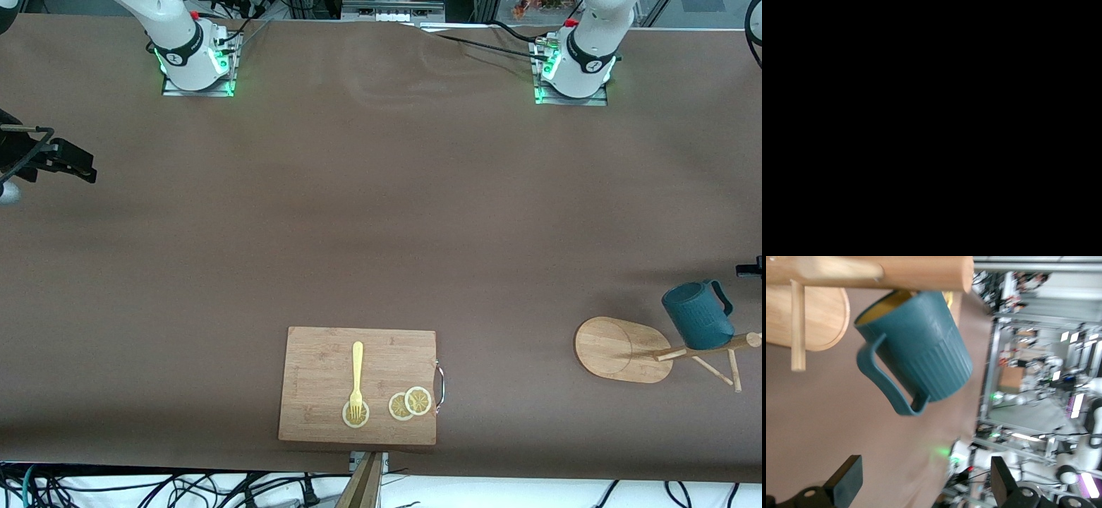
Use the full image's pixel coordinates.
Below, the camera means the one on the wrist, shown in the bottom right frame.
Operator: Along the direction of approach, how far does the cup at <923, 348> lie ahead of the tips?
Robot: 0.9 centimetres
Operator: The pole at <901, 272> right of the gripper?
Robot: No
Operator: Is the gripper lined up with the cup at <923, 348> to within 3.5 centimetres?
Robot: No
